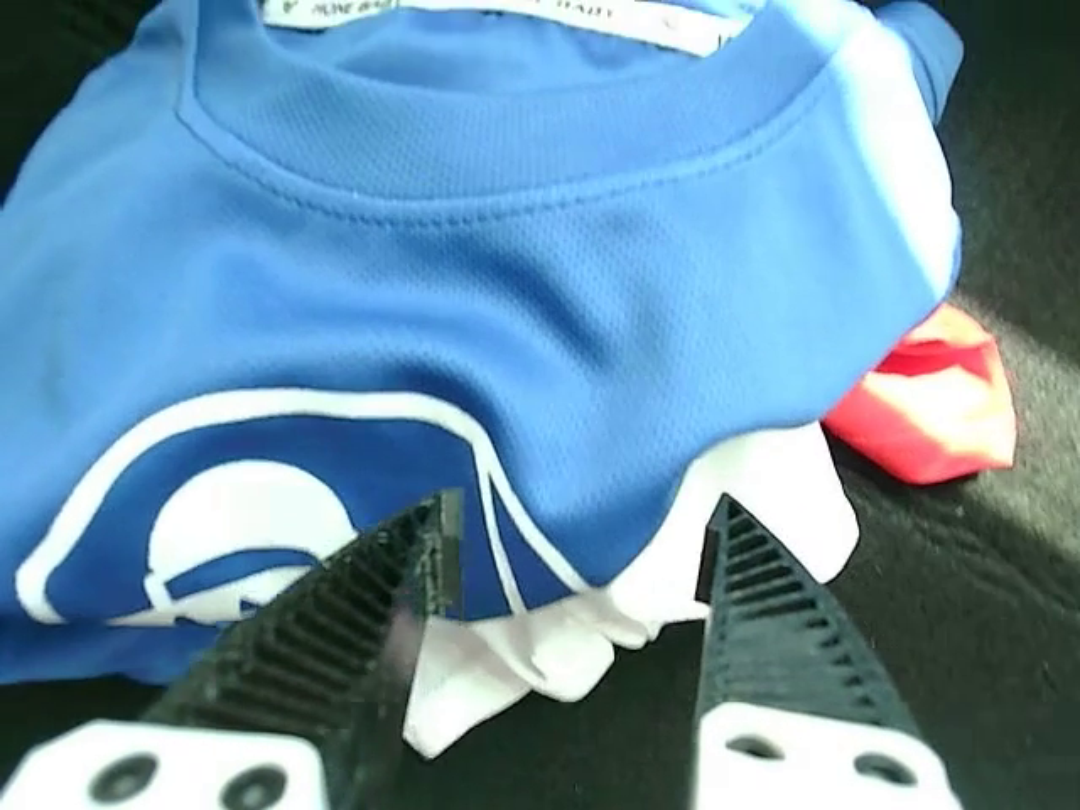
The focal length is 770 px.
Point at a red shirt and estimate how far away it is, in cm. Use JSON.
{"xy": [928, 405], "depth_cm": 21.0}
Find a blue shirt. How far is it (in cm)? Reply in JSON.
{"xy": [421, 286], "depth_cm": 15.4}
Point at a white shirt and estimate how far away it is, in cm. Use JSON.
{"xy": [557, 650], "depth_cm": 20.8}
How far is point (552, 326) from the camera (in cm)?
15.1
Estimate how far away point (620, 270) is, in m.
0.150
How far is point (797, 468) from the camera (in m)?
0.193
